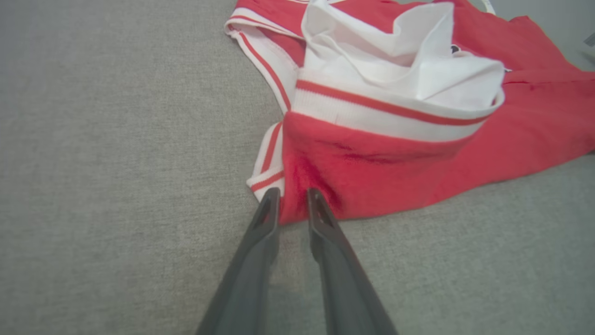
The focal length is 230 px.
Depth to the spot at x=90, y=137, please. I'd estimate 4.6 inches.
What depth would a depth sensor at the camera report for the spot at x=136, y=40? That's 6.2 inches.
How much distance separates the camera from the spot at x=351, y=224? Maybe 4.7 inches.
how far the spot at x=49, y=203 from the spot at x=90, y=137 approx 1.5 inches
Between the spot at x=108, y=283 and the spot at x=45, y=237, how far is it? About 1.4 inches, straight-line.
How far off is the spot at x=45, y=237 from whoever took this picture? About 3.6 inches from the camera.
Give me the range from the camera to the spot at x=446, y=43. Its depth is about 4.8 inches.
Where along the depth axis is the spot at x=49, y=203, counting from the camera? Somewhere near 3.9 inches.
